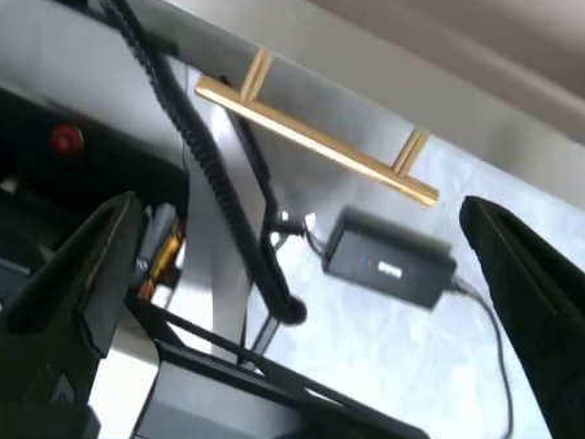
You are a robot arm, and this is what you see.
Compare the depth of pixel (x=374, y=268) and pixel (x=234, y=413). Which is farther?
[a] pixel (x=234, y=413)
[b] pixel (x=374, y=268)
b
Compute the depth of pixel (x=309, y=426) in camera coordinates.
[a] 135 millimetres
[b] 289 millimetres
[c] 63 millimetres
b
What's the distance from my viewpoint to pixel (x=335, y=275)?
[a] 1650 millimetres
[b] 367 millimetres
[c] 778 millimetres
c
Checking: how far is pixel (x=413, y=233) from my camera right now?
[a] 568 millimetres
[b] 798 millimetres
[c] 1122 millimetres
b
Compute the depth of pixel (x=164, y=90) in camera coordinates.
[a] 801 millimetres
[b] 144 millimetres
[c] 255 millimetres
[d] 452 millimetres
d
